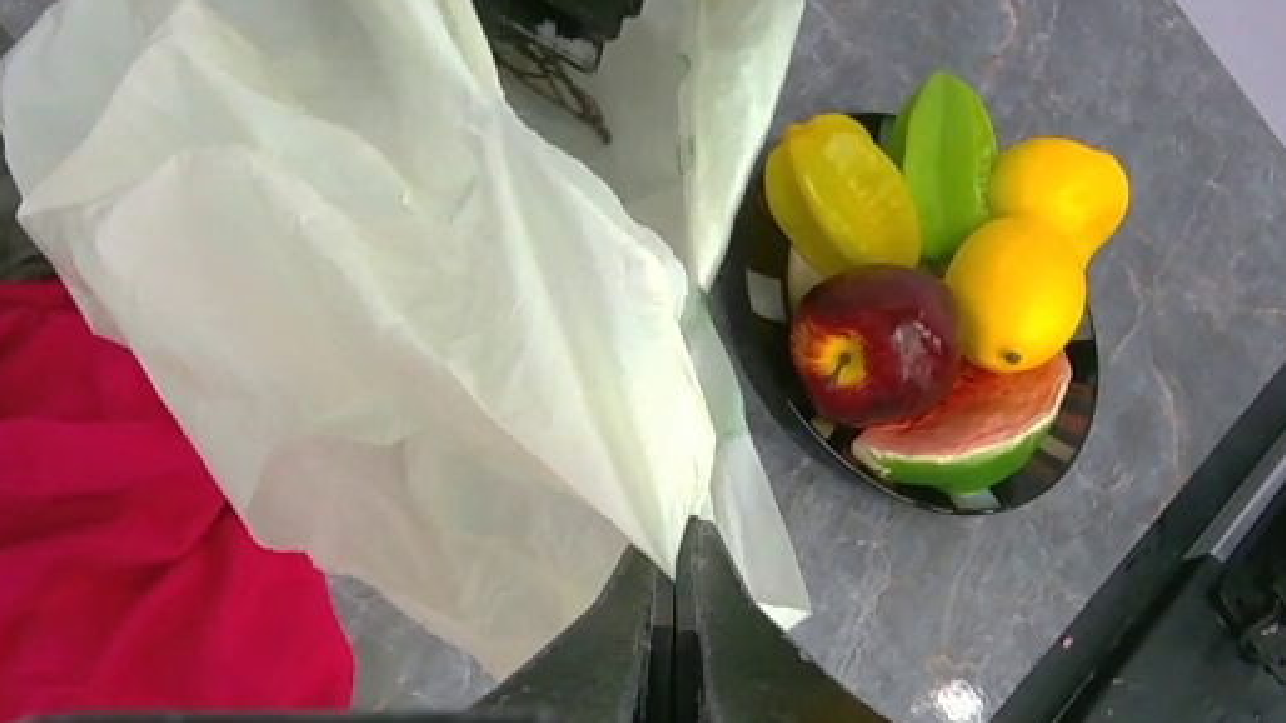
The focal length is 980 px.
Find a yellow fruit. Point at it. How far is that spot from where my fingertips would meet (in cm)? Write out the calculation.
Where the fingertips would meet: at (676, 541), depth: about 14.9 cm
Yellow fruit: at (1014, 276), depth: about 45.0 cm
Ahead = object depth - fingertip depth = 45.0 - 14.9 = 30.1 cm
Right of the fingertips: about 15.2 cm
Down from the fingertips: about -8.4 cm
Total distance = sqrt(ahead^2 + right^2 + down^2) = sqrt(30.1^2 + 15.2^2 + (-8.4)^2) = 34.8 cm
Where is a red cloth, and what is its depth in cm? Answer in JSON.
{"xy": [63, 564], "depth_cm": 31.1}
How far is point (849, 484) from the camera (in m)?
0.481
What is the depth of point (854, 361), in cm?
42.0
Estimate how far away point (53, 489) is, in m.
0.306
